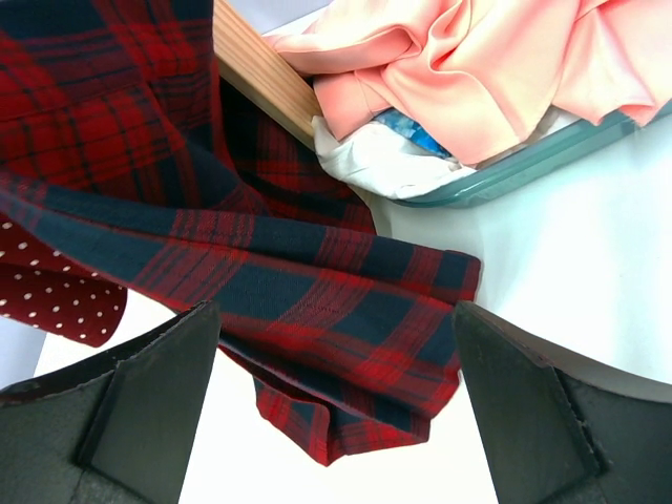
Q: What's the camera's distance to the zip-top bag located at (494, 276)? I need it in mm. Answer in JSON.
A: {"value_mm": null}
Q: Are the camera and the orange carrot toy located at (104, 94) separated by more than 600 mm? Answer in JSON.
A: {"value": null}
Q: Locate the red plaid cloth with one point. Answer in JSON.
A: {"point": [263, 285]}
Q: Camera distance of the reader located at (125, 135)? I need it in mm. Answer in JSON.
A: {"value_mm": null}
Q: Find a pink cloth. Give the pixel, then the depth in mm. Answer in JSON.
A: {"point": [473, 63], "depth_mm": 297}
